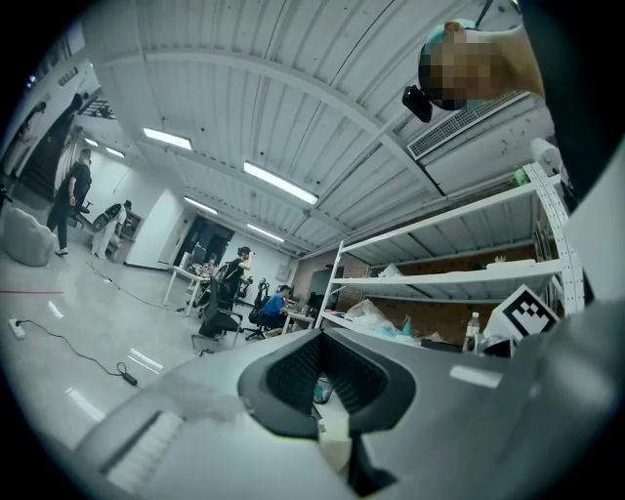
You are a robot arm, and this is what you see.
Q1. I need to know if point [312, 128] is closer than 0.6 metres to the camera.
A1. no

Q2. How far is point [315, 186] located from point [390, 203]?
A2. roughly 1.24 metres

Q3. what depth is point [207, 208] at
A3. roughly 3.46 metres

